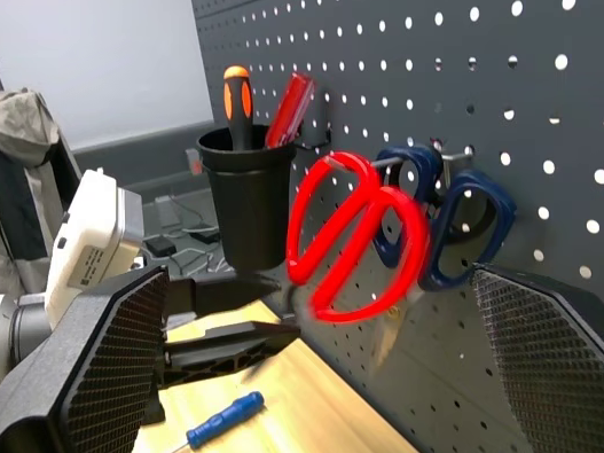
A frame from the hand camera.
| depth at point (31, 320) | 210 millimetres |
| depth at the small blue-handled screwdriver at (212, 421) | 441 millimetres |
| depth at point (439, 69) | 252 millimetres |
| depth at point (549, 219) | 218 millimetres |
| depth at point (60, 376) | 61 millimetres |
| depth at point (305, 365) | 522 millimetres |
